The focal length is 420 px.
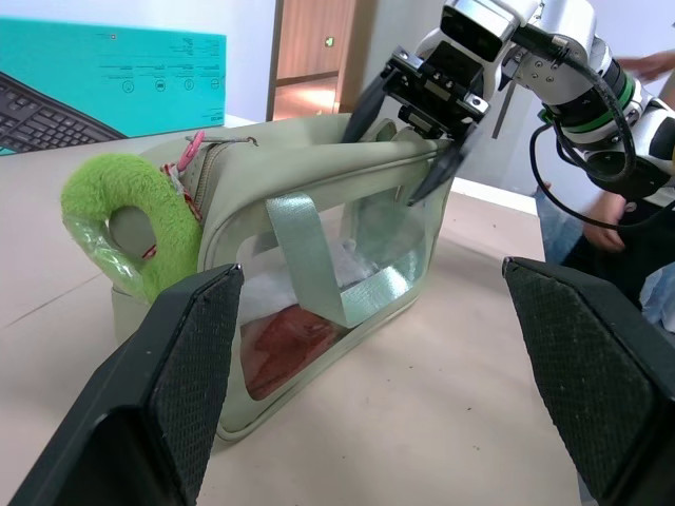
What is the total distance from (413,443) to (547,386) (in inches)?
7.66

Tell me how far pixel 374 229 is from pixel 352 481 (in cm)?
17.3

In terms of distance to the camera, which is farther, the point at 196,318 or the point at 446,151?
the point at 446,151

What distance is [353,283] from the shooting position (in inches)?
12.19

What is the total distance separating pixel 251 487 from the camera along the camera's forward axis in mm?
214

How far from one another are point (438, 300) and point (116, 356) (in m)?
0.359

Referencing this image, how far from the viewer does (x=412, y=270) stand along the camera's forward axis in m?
0.342

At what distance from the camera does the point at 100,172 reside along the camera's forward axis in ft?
0.619

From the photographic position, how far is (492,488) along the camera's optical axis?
0.766ft

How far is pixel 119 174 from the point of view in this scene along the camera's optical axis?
188 millimetres

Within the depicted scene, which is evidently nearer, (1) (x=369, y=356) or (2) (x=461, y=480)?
(2) (x=461, y=480)

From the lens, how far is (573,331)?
73 mm

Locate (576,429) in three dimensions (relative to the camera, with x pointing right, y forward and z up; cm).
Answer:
(4.2, 7.1, -3.1)

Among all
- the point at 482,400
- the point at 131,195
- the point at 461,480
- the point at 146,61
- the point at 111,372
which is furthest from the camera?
the point at 146,61

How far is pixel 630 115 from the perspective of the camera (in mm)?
337

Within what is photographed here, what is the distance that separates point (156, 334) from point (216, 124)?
77.7 centimetres

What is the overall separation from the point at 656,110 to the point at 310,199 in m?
0.326

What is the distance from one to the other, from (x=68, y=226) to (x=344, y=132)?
6.97 inches

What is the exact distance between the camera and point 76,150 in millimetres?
570

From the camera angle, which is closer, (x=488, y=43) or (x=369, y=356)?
(x=488, y=43)

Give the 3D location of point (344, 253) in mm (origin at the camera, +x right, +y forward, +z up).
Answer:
(6, 312, 1)

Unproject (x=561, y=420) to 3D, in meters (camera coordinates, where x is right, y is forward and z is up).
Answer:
(0.042, 0.076, -0.031)

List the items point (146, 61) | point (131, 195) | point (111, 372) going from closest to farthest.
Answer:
1. point (111, 372)
2. point (131, 195)
3. point (146, 61)
